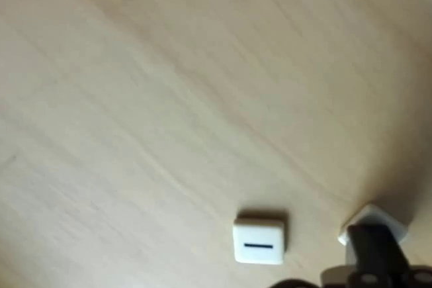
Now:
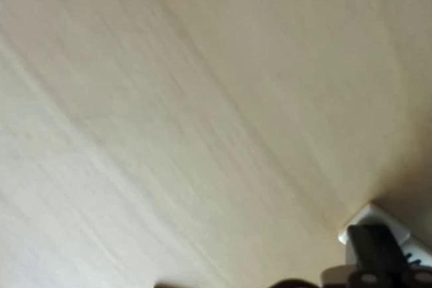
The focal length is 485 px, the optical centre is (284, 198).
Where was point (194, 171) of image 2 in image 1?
[262, 41]
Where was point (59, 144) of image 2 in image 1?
[97, 49]
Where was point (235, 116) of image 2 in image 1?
out of view
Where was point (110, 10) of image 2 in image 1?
out of view
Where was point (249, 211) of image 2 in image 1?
[338, 81]
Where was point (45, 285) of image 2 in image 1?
[114, 244]
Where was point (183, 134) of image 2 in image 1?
out of view
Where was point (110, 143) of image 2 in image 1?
[155, 31]
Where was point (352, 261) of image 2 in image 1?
on the gripper
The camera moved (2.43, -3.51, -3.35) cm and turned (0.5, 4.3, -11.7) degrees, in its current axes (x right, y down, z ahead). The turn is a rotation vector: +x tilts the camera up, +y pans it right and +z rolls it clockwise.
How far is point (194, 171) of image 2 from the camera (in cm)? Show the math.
In image 1: (262, 41)
Lens distortion: small
With the camera's turn undone = (262, 41) rotated by (-0.5, -4.3, 11.7) degrees = (258, 40)
Disparity in y = 40 − 171 = -131 px
Pixels from centre = 40 − 198 = -158 px
Depth = (focal length × move down − pixels from centre × move ahead) ÷ disparity = (485 × (-3.51) − (-158) × (-3.35)) ÷ (-131) = (-1702.35 − 529.3) ÷ (-131) = -2231.65 ÷ (-131) = 17.0 cm
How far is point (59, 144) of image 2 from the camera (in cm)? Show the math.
In image 1: (97, 49)
Lens distortion: small
With the camera's turn undone = (97, 49) rotated by (-0.5, -4.3, 11.7) degrees = (90, 10)
Disparity in y = 10 − 144 = -134 px
Pixels from centre = 10 − 198 = -188 px
Depth = (focal length × move down − pixels from centre × move ahead) ÷ disparity = (485 × (-3.51) − (-188) × (-3.35)) ÷ (-134) = (-1702.35 − 629.8) ÷ (-134) = -2332.15 ÷ (-134) = 17.4 cm
